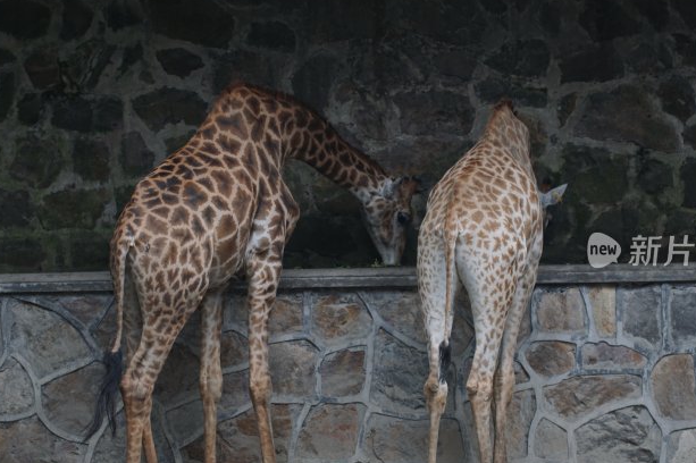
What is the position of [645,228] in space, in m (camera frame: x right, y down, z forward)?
(1.72, -0.02, 16.86)

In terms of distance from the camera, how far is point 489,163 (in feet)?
45.4

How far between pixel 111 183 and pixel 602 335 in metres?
3.72

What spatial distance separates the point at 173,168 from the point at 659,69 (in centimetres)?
416

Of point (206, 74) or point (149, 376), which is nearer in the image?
point (149, 376)

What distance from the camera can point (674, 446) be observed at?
46.9ft

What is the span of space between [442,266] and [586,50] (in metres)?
4.04

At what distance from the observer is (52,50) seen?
16840mm

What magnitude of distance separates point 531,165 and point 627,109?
1663 millimetres

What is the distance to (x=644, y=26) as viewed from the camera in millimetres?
16812

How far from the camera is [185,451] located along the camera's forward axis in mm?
14355

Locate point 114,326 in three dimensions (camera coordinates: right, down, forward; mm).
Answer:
(-1146, 465, 14327)

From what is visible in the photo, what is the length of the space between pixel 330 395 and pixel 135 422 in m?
1.47

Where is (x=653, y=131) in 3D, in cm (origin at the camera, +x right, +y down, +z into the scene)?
(176, -58, 1684)

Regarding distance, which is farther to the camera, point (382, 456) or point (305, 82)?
point (305, 82)

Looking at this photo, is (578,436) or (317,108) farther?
(317,108)

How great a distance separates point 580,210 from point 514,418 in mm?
2848

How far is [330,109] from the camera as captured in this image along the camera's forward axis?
55.3ft

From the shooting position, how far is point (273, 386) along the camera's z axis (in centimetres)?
1437

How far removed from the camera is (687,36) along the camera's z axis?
55.1ft

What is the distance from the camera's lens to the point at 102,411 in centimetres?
1410
